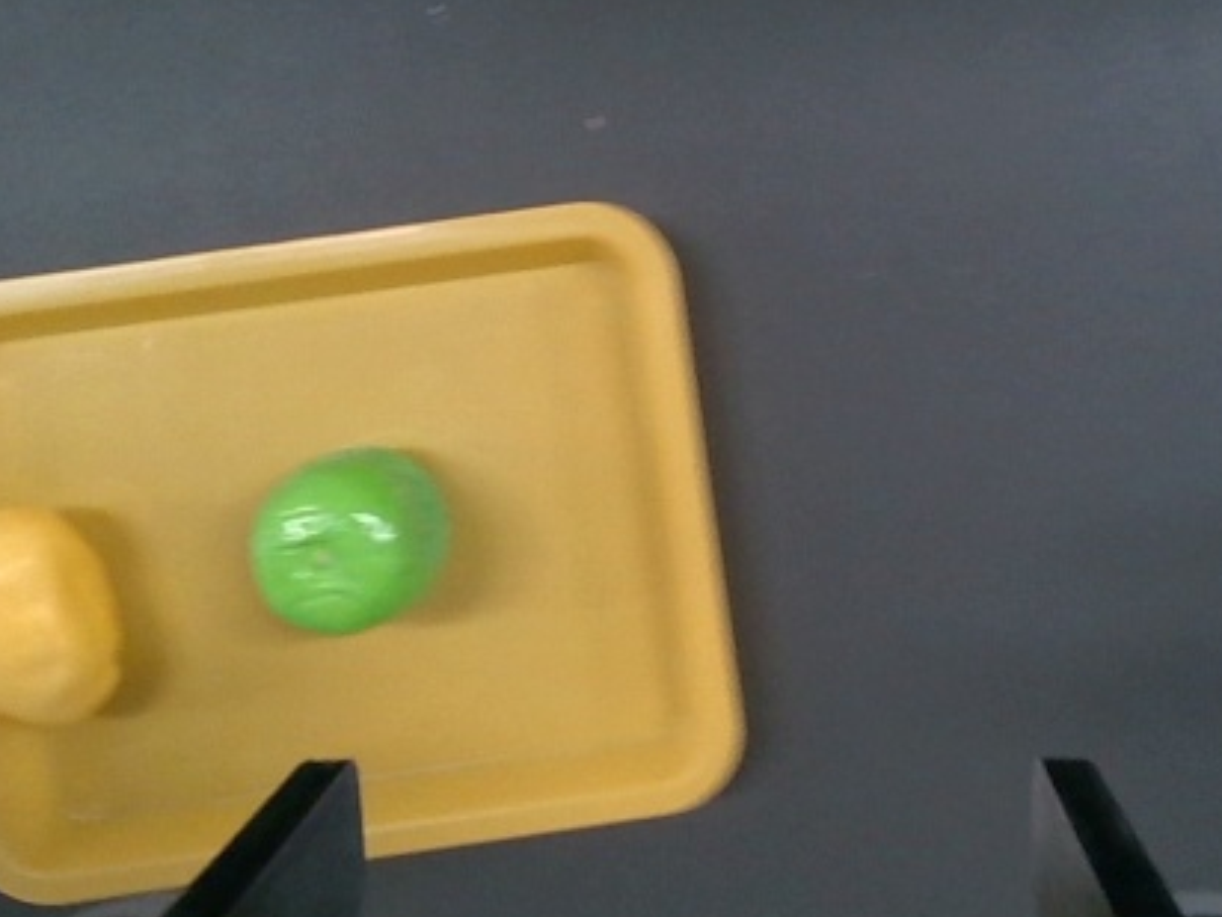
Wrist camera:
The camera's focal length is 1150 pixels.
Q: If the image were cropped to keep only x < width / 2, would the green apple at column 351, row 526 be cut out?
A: No
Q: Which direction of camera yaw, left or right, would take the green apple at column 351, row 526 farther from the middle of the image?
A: Right
